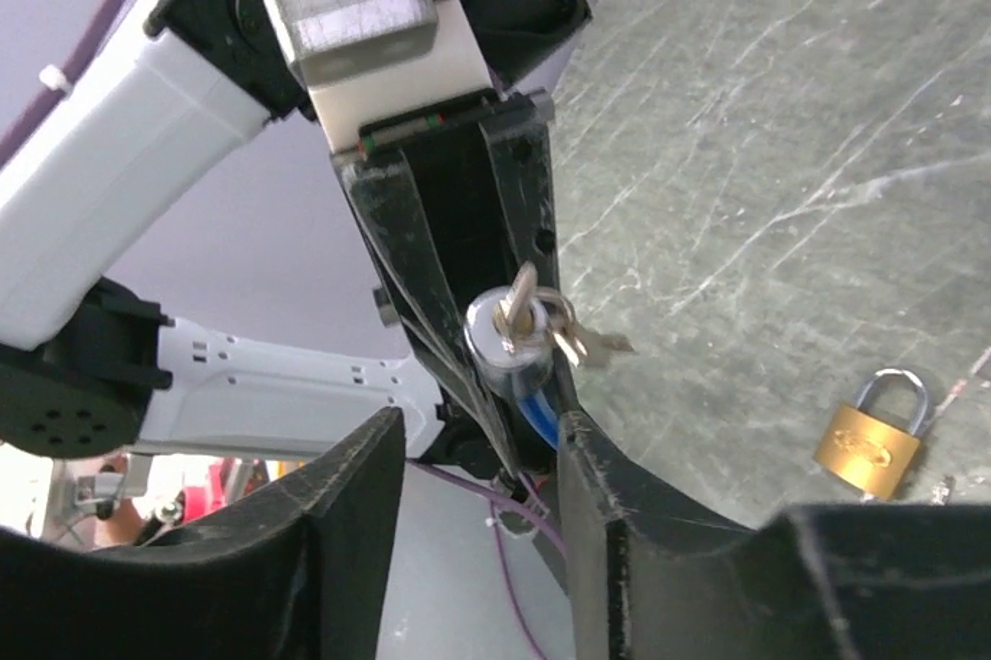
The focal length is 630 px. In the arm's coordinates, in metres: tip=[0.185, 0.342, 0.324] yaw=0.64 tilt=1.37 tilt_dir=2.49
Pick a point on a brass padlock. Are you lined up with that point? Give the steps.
Brass padlock: pixel (867, 450)
Where the gripper would land, going straight down: (974, 505)
Offset right in the picture ~ -0.040 m
Offset up in the picture ~ 0.033 m
Picture right, in the arm's axes = (cos(yaw), sin(yaw)) = (cos(0.64), sin(0.64)) = (0.802, 0.597)
Picture up, in the arm's axes = (-sin(yaw), cos(yaw)) = (-0.597, 0.802)
Move = offset right * picture right + offset up * picture up = -0.040 * (0.802, 0.597) + 0.033 * (-0.597, 0.802) = (-0.052, 0.003) m
Goal = tip + move = (0.185, 0.342) + (-0.052, 0.003) = (0.133, 0.345) m
Distance to move = sqrt((-0.052)**2 + 0.003**2) = 0.052 m
Lined up (within 0.02 m)? 0.052 >= 0.02, so no
